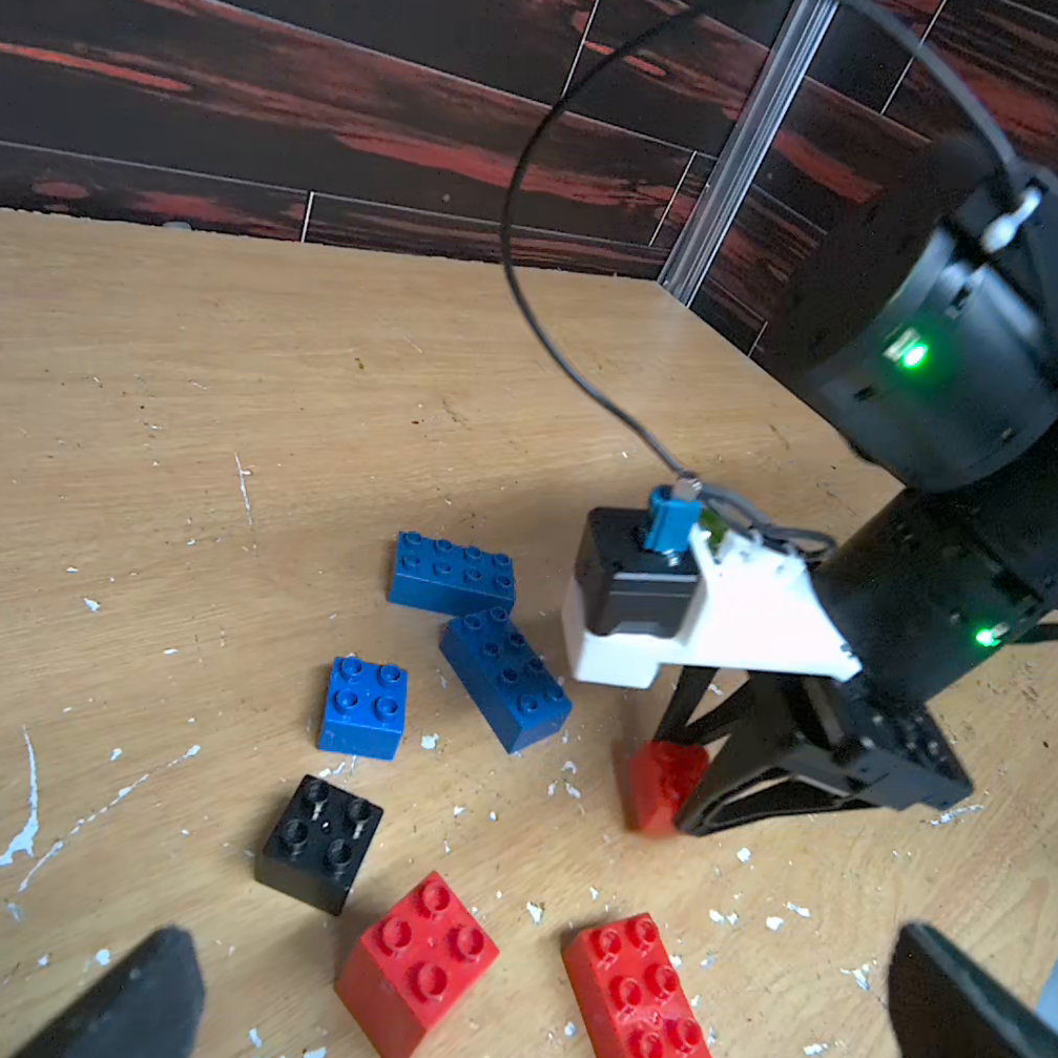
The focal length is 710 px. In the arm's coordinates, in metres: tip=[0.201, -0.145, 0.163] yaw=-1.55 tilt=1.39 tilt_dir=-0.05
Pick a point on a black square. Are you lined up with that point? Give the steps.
Black square: pixel (322, 842)
Going straight down, the gripper lands: below the picture
Offset right in the picture: about -0.020 m
Offset up in the picture: about 0.089 m
Picture right, in the arm's axes = (cos(yaw), sin(yaw)) = (cos(-1.55), sin(-1.55)) = (0.021, -1.000)
Picture up, in the arm's axes = (-sin(yaw), cos(yaw)) = (1.000, 0.021)
Move = offset right * picture right + offset up * picture up = -0.020 * (0.021, -1.000) + 0.089 * (1.000, 0.021) = (0.089, 0.022) m
Target = tip + move = (0.201, -0.145) + (0.089, 0.022) = (0.290, -0.123) m
Length of the move = sqrt(0.089^2 + 0.022^2) = 0.092 m
Lined up (within 0.02 m)? 0.092 >= 0.02, so no
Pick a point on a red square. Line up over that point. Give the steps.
Red square: pixel (421, 968)
Going straight down, the gripper lands: below the picture
Offset right in the picture: about 0.014 m
Offset up in the picture: about 0.049 m
Picture right, in the arm's axes = (cos(yaw), sin(yaw)) = (cos(-1.55), sin(-1.55)) = (0.021, -1.000)
Picture up, in the arm's axes = (-sin(yaw), cos(yaw)) = (1.000, 0.021)
Move = offset right * picture right + offset up * picture up = 0.014 * (0.021, -1.000) + 0.049 * (1.000, 0.021) = (0.049, -0.013) m
Target = tip + move = (0.201, -0.145) + (0.049, -0.013) = (0.250, -0.158) m
Length of the move = sqrt(0.049^2 + (-0.013)^2) = 0.051 m
Lined up to begin with (within 0.02 m)? 0.051 >= 0.02, so no
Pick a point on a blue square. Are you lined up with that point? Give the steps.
Blue square: pixel (364, 705)
Going straight down, the gripper lands: below the picture
Offset right in the picture: about -0.016 m
Offset up in the picture: about 0.144 m
Picture right, in the arm's axes = (cos(yaw), sin(yaw)) = (cos(-1.55), sin(-1.55)) = (0.021, -1.000)
Picture up, in the arm's axes = (-sin(yaw), cos(yaw)) = (1.000, 0.021)
Move = offset right * picture right + offset up * picture up = -0.016 * (0.021, -1.000) + 0.144 * (1.000, 0.021) = (0.144, 0.019) m
Target = tip + move = (0.201, -0.145) + (0.144, 0.019) = (0.345, -0.126) m
Length of the move = sqrt(0.144^2 + 0.019^2) = 0.145 m
Lined up (within 0.02 m)? 0.145 >= 0.02, so no
